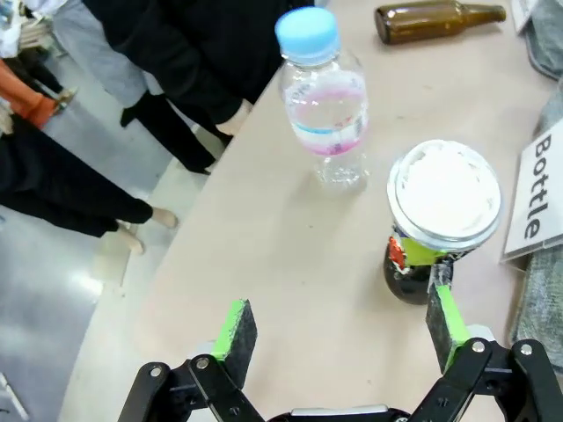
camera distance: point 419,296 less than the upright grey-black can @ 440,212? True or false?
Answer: False
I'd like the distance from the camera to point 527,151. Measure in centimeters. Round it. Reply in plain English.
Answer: The distance between the lens and point 527,151 is 23 cm.
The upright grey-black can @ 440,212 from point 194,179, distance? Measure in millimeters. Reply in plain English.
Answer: A straight line from the upright grey-black can @ 440,212 to point 194,179 would be 1495 mm long.
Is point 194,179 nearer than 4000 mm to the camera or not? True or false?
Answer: True
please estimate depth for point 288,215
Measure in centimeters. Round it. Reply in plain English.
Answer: Point 288,215 is at a depth of 29 cm.
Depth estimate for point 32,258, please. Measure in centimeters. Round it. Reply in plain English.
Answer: Measured from the camera, point 32,258 is 172 cm away.
